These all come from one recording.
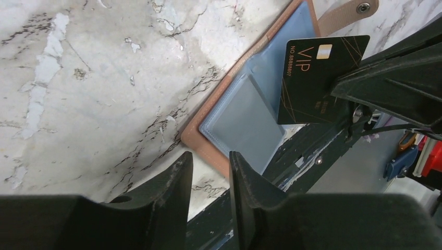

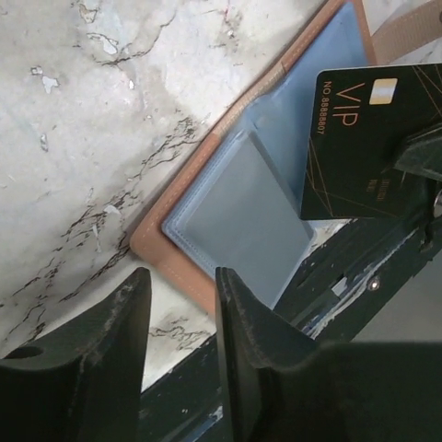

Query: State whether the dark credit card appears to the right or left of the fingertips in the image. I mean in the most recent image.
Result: right
